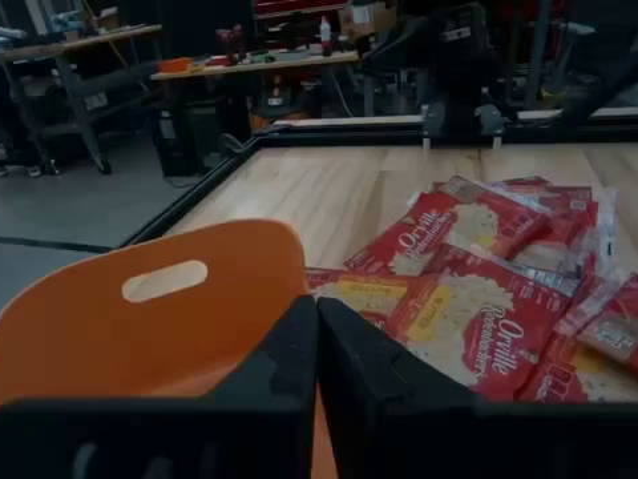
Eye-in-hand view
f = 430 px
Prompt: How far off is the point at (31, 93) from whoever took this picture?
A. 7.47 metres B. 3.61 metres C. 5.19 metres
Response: B. 3.61 metres

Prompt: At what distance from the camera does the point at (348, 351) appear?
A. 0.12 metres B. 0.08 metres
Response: B. 0.08 metres

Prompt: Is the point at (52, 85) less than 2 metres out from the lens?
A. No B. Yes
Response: A. No

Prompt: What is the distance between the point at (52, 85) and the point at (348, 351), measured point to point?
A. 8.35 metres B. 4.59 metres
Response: B. 4.59 metres

